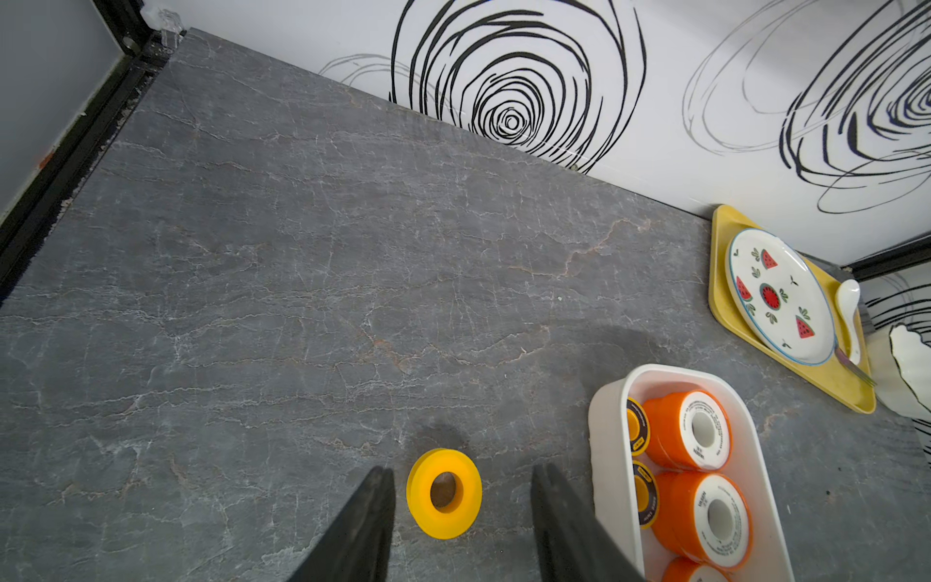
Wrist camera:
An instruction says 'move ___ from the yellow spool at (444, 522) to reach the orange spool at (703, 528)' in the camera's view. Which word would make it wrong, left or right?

left

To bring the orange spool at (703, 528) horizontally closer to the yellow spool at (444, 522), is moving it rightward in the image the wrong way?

yes

